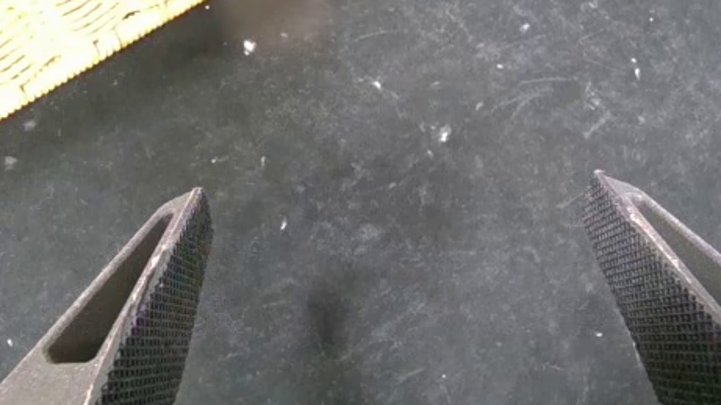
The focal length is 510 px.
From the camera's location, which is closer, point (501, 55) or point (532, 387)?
point (532, 387)

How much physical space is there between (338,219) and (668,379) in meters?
0.129

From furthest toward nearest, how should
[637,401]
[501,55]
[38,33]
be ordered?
[501,55] > [637,401] > [38,33]

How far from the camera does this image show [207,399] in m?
0.174

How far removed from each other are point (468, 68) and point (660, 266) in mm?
154

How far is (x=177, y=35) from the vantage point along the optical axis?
21.2 cm

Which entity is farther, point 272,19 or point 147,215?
point 272,19

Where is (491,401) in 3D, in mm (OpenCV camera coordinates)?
(49, 75, 188)

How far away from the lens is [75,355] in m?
0.074

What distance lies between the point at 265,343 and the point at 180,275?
0.092m

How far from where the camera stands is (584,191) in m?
0.219

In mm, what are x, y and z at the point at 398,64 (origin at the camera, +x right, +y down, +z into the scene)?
(16, -60, 223)

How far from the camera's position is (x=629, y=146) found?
0.229 meters

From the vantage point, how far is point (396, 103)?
218mm

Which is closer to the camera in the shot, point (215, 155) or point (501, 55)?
point (215, 155)

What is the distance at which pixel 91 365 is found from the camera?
70 mm

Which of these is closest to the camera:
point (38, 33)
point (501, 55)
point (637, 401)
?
point (38, 33)

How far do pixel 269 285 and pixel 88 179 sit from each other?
80mm

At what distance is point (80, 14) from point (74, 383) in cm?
15.8

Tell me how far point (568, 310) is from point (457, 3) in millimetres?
145

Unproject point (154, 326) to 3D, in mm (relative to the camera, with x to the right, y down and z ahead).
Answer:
(-35, 21, 85)

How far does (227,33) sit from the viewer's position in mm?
215

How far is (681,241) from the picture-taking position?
0.094 m
